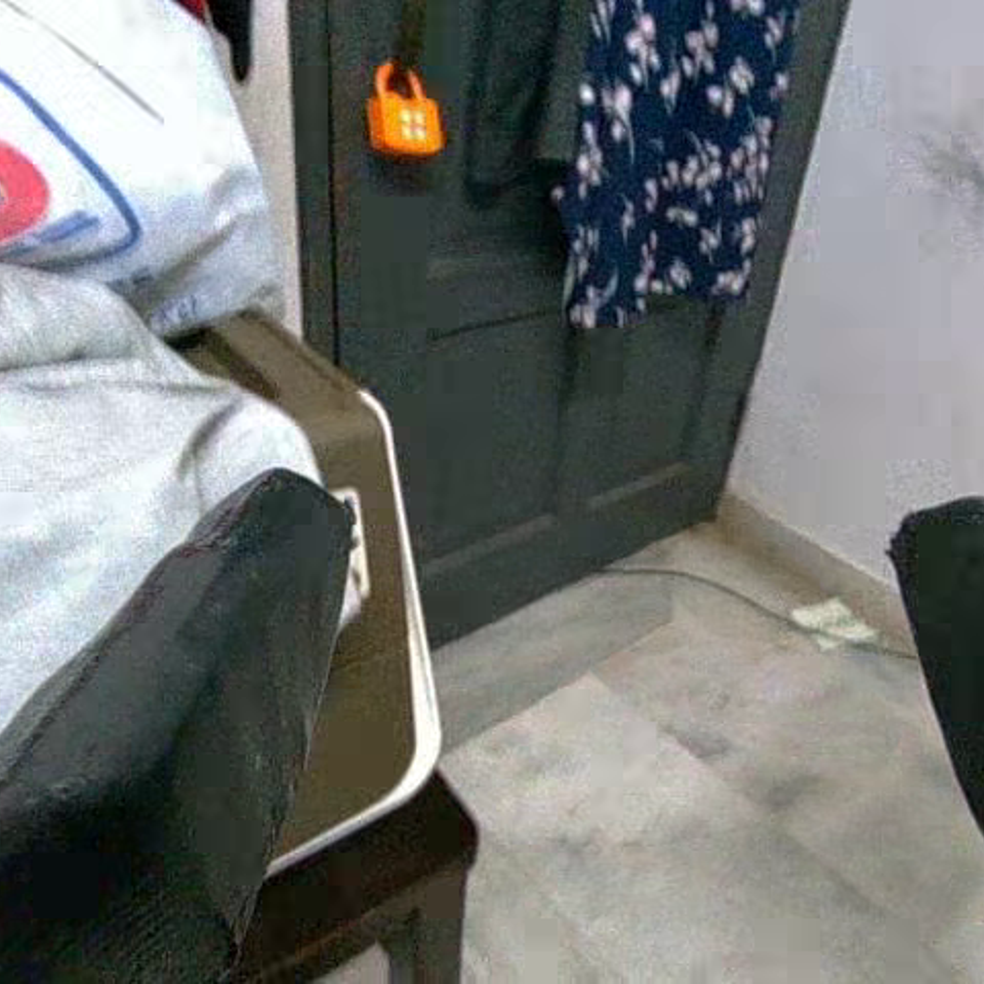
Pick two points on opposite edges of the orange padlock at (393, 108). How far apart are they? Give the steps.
True span ≈ 6.4 cm
Edge pixels: (367, 108), (437, 108)
Span in pixels = 437 − 367 = 70 px
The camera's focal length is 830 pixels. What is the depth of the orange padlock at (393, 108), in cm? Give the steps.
Distance from the camera = focal length × true span ÷ span in pixels = 830 × 6.4 ÷ 70 = 75.9 cm
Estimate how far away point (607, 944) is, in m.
0.850
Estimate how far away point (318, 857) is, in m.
0.464
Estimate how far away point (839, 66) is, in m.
1.131
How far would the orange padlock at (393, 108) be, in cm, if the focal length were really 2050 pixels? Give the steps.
Distance from the camera = focal length × true span ÷ span in pixels = 2050 × 6.4 ÷ 70 = 187.4 cm
